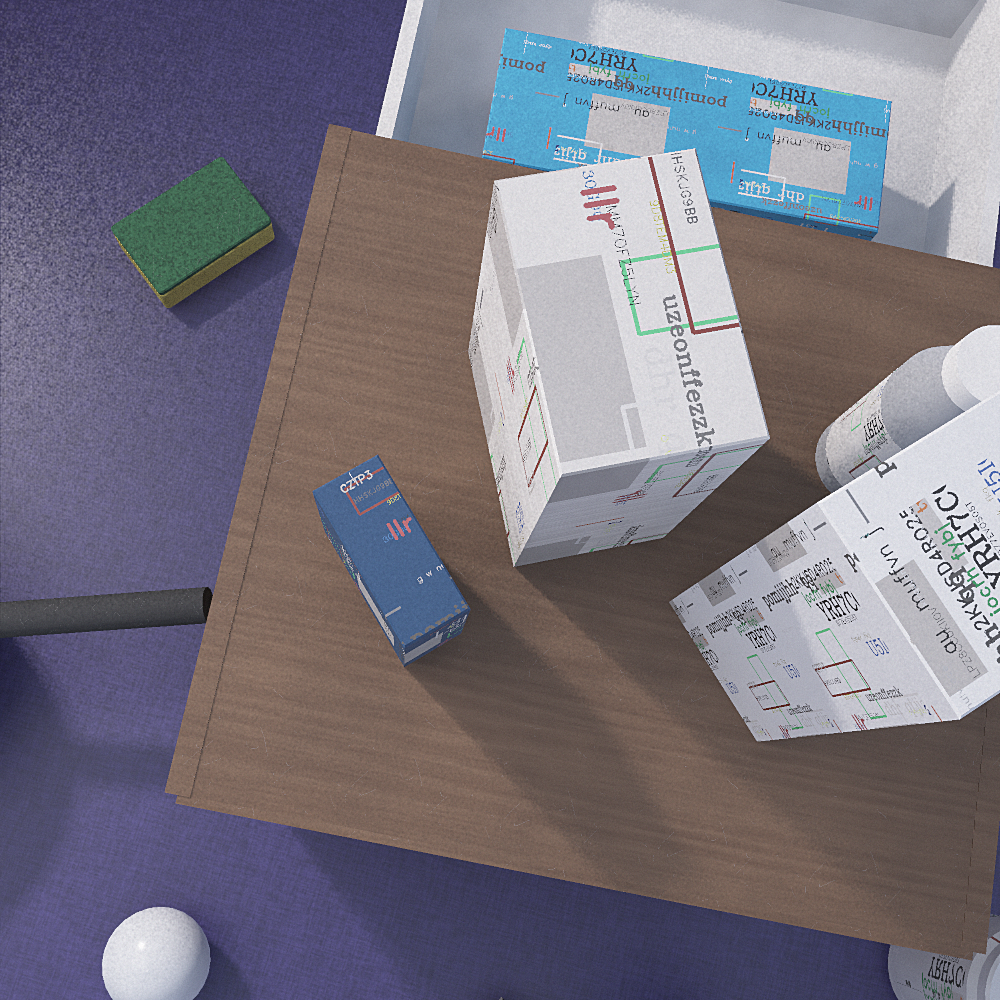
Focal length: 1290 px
depth reading for the box at pixel (868,596) (centimetres): 36.7
3D distance between the sponge at pixel (194,232) and the box at pixel (868,596) (centimetres): 68.6
the sponge at pixel (194,232) camera distance (centimetres): 93.0
distant one of the spot at (484,214), the spot at (917,977): spot at (917,977)
the spot at (260,739) ↔ the spot at (970,994) distance (centimetres): 47.4
which farther the spot at (801,566) vs the spot at (909,961): spot at (909,961)
